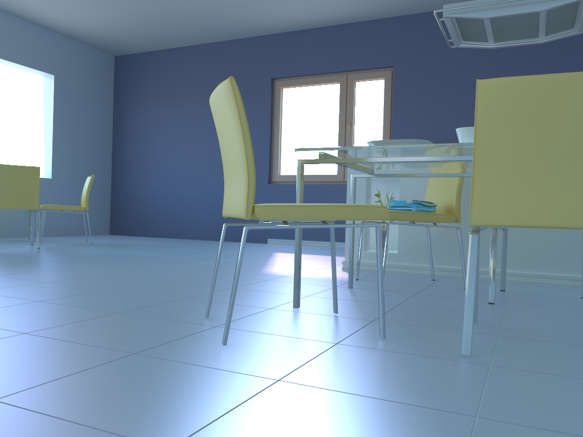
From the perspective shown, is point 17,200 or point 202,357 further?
point 17,200

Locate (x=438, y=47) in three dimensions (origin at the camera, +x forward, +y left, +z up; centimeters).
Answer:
(520, -151, 176)

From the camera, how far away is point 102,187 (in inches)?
274

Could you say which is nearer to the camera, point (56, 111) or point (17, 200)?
point (17, 200)

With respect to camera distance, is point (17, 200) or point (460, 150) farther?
point (17, 200)

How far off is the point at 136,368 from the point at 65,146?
597 centimetres

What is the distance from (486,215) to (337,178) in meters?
4.42

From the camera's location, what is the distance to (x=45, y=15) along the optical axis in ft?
18.5

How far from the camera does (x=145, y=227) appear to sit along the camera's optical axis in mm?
6808

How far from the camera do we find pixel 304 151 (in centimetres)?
183

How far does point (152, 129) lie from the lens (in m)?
6.77

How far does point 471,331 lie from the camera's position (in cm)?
128

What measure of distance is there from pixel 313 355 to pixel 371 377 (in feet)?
0.64

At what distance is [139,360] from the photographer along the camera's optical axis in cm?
116

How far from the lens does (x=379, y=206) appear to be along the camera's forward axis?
141 centimetres

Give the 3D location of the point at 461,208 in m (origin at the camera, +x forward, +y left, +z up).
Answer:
(2.98, -1.00, 0.06)

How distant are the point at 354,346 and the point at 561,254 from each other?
6.34 ft

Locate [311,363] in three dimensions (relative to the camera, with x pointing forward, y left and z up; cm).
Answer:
(118, -5, -34)

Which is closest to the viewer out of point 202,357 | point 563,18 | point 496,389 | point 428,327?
point 496,389

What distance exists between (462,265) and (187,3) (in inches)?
162

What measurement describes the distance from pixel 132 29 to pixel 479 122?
5657 millimetres

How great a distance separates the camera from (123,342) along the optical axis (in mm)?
1322

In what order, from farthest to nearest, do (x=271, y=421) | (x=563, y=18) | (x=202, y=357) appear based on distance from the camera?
(x=563, y=18) → (x=202, y=357) → (x=271, y=421)
